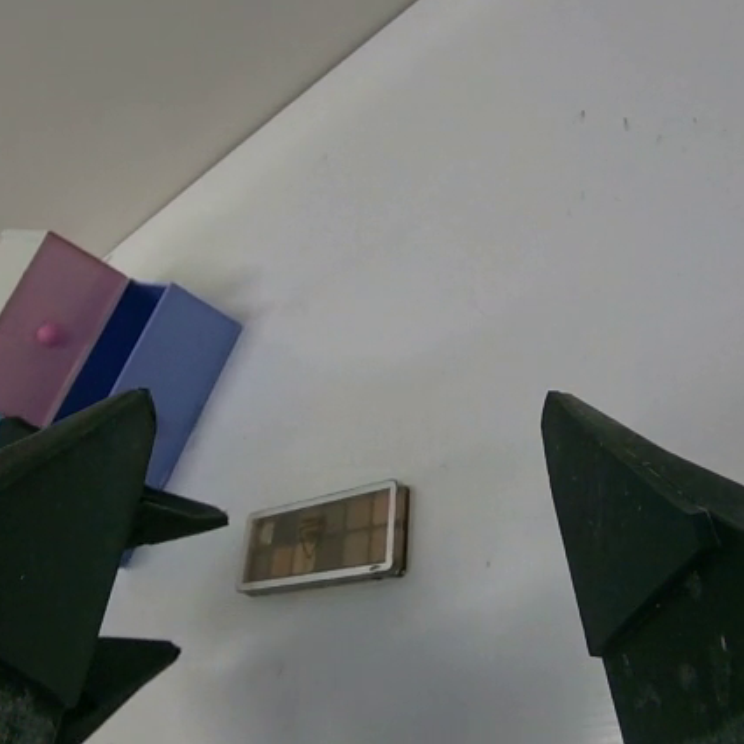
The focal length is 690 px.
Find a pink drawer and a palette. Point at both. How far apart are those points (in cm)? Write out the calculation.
Pink drawer: pixel (42, 336), depth ≈ 57.9 cm
Palette: pixel (345, 536), depth ≈ 39.5 cm
Offset across the image ≈ 28.6 cm
Depth offset = 57.9 - 39.5 = 18.4 cm
Distance = sqrt(offset across the image^2 + depth offset^2) = sqrt(28.6^2 + 18.4^2) = 34.0 cm
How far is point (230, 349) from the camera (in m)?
0.600
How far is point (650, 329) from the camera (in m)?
0.336
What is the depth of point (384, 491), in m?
0.392
